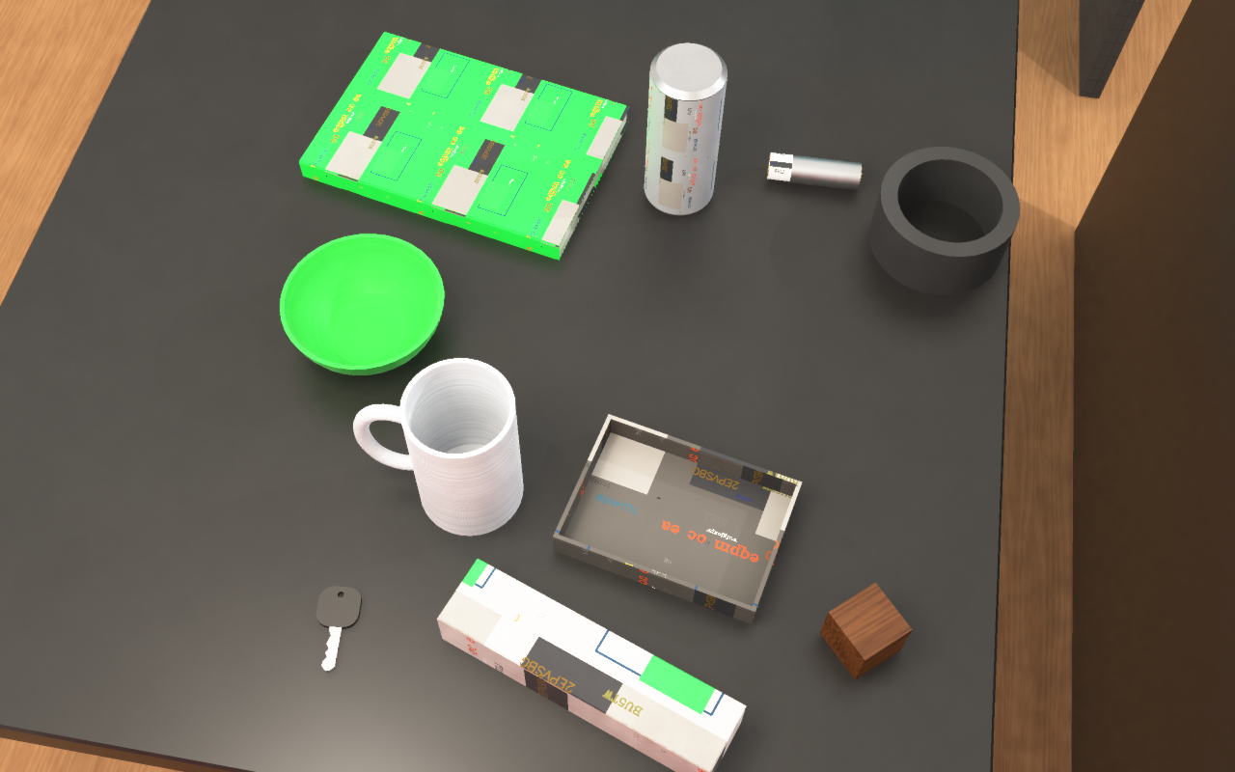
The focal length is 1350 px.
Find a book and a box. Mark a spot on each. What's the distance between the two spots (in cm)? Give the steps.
Book: pixel (468, 144), depth ≈ 103.7 cm
Box: pixel (590, 671), depth ≈ 80.7 cm
Offset across the image ≈ 36.8 cm
Depth offset = 103.7 − 80.7 = 23.0 cm
Distance = √(offset across the image² + depth offset²) = √(36.8² + 23.0²) = 43.4 cm
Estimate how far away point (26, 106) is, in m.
2.026
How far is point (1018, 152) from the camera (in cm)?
201.0
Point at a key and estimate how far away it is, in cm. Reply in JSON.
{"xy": [337, 618], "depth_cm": 85.6}
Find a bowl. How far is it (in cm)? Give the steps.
Pixel: (362, 304)
Edge pixels: (280, 304), (443, 304)
Apparent span = 443 − 280 = 163 px
Real span ≈ 11.2 cm
Distance from the camera = focal length × real span / apparent span = 1350 × 11.2 / 163 = 92.8 cm
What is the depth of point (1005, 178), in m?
0.989
